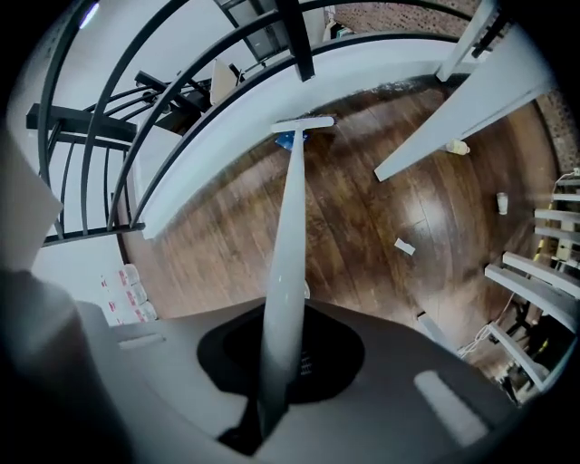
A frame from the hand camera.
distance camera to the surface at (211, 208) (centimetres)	69.1
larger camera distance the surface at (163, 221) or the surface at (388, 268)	surface at (163, 221)
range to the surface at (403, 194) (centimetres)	44.4
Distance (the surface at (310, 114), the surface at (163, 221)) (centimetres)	116.5
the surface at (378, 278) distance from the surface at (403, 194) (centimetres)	36.8
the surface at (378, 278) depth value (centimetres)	50.9
